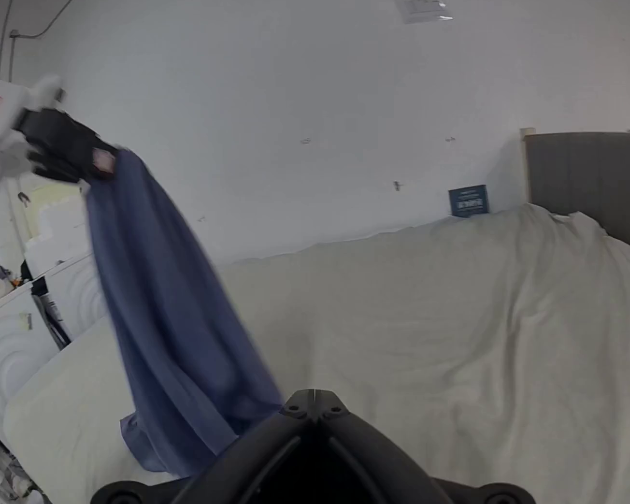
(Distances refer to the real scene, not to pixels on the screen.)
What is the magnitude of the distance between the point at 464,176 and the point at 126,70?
195.4cm

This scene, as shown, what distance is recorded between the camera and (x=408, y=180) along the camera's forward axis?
3.663ft

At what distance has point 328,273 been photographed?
0.839m

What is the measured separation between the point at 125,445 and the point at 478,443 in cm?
55.2

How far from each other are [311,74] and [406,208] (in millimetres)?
725

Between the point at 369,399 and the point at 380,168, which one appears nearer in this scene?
the point at 369,399

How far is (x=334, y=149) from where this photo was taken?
1.142 meters

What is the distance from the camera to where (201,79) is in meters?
1.143

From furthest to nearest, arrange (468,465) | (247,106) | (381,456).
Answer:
1. (247,106)
2. (468,465)
3. (381,456)

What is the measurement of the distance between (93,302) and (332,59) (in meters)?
1.679

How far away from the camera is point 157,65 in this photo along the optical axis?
1147 millimetres

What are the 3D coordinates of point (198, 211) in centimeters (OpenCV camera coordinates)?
(-61.9, -22.1, 137.7)

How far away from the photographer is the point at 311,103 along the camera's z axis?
109.5 centimetres

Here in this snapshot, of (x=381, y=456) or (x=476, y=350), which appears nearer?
(x=381, y=456)

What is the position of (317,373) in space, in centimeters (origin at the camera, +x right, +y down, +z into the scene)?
(0.4, 20.2, 42.8)

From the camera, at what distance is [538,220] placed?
2.282 ft

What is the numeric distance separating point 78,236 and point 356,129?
155.7 cm

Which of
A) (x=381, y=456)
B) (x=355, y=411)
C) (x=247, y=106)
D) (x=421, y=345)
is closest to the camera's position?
(x=381, y=456)

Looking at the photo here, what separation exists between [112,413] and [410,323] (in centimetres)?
65.3

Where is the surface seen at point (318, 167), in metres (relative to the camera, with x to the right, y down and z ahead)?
(0.014, -0.372, 1.181)

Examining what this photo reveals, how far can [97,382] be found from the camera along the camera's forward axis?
20.94 inches

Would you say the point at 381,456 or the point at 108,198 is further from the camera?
the point at 108,198

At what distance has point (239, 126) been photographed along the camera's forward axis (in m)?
1.189
